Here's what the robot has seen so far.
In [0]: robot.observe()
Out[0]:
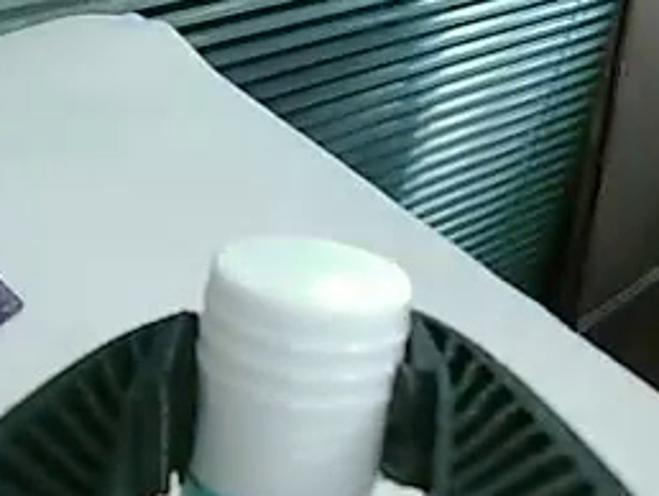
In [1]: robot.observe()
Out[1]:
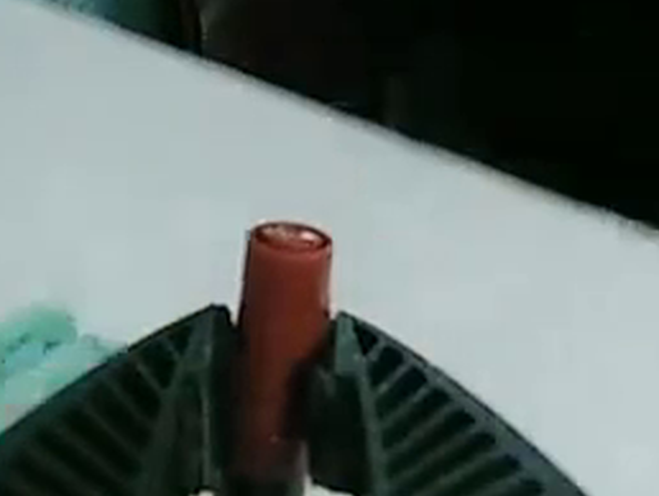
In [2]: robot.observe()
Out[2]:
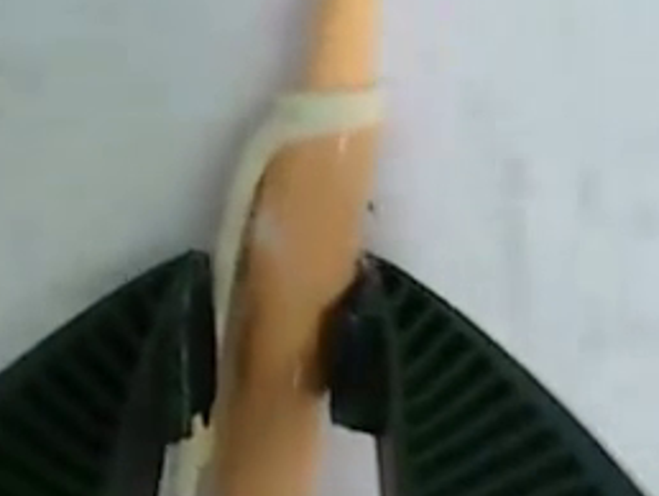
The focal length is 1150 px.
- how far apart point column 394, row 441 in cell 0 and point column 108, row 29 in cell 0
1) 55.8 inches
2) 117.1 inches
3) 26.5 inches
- 3) 26.5 inches
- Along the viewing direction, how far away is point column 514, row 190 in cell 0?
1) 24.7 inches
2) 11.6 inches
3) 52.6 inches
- 3) 52.6 inches
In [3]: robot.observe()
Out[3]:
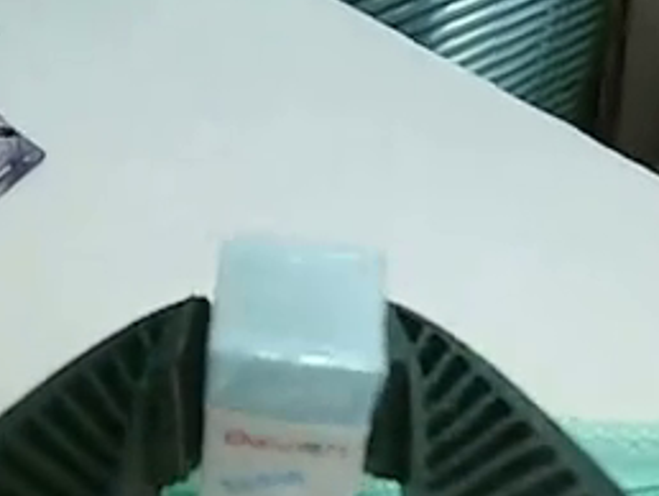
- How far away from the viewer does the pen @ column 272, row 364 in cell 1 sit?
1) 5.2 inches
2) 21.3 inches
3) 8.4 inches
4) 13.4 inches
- 1) 5.2 inches
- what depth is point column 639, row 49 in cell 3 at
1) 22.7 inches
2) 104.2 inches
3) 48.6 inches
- 3) 48.6 inches
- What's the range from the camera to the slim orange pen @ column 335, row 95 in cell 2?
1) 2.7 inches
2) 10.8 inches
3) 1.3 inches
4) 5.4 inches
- 4) 5.4 inches
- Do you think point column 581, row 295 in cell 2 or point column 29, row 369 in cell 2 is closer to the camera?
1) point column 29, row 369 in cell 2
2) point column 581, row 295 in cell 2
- 1) point column 29, row 369 in cell 2
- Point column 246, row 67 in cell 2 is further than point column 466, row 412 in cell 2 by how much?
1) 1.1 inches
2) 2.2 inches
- 1) 1.1 inches
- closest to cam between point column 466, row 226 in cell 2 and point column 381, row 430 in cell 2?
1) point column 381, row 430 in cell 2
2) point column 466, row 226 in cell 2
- 1) point column 381, row 430 in cell 2
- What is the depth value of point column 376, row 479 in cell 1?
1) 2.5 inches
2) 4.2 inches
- 2) 4.2 inches
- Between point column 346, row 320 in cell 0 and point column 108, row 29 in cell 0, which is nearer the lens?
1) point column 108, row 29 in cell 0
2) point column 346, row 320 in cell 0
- 2) point column 346, row 320 in cell 0
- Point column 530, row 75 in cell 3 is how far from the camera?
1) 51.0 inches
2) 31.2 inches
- 1) 51.0 inches
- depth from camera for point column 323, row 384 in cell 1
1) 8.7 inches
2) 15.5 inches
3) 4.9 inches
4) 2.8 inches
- 3) 4.9 inches
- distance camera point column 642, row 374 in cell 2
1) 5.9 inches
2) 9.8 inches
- 1) 5.9 inches
